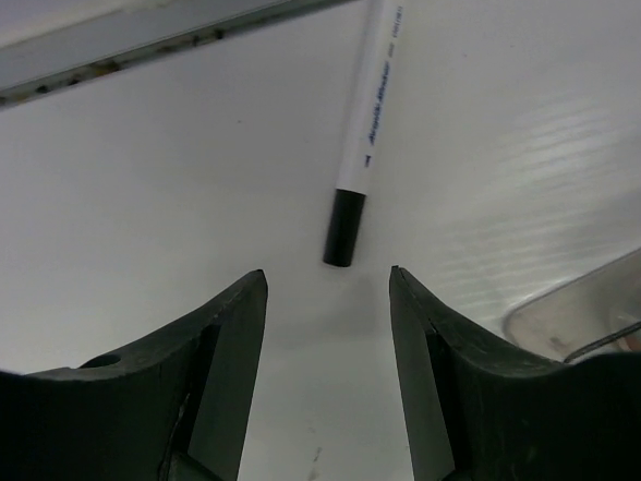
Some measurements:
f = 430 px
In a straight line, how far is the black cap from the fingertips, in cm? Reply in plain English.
The gap between the jaw tips and the black cap is about 3.4cm.
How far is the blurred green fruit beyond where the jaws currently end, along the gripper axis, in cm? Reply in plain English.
No blurred green fruit in view, so I can't say.
